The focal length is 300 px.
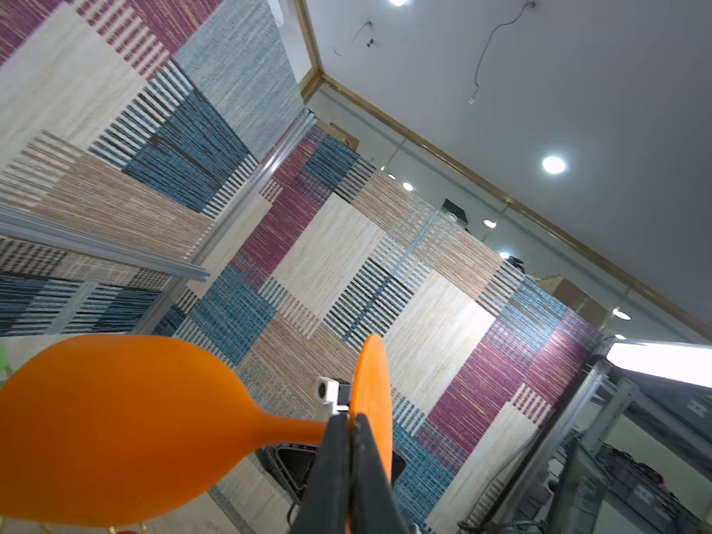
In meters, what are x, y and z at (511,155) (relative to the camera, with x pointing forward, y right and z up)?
(2.165, 1.118, 0.754)

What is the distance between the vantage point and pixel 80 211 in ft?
1.839

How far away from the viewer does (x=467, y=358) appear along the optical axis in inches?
31.58

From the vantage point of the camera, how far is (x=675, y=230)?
1797mm

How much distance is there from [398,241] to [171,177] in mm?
587

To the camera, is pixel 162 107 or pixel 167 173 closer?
pixel 162 107

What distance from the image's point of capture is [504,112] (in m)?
1.888

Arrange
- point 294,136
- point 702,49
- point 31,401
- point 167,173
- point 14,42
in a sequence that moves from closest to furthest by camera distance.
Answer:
point 31,401 < point 14,42 < point 167,173 < point 294,136 < point 702,49

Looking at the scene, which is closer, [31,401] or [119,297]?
[31,401]

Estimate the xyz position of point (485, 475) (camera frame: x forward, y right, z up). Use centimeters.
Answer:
(76.8, 32.2, -48.4)

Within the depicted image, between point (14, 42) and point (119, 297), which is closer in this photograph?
point (14, 42)

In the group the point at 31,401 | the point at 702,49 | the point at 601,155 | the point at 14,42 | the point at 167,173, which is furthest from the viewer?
the point at 601,155

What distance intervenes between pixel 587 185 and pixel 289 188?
6.533ft

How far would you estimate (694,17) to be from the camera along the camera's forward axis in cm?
103.6

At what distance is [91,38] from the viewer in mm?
412

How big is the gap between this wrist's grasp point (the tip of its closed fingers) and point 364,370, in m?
0.024

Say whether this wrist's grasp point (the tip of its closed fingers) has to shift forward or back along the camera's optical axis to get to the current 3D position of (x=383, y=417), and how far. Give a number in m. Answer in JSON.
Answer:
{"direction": "forward", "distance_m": 0.039}

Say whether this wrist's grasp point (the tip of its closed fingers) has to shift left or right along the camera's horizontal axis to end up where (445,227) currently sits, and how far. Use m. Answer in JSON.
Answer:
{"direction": "right", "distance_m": 0.252}

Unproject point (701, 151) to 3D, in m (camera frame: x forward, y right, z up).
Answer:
(1.367, 1.543, 0.482)

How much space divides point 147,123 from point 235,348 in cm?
57.7

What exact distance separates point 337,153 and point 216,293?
1.787 feet

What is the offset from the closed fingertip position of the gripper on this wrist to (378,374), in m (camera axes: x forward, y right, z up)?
(0.040, 0.013, 0.003)

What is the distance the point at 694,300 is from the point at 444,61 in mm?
2339

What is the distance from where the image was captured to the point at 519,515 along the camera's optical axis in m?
0.740

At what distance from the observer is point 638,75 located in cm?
127.3

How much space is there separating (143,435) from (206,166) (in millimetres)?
749

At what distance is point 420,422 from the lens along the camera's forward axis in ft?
2.604
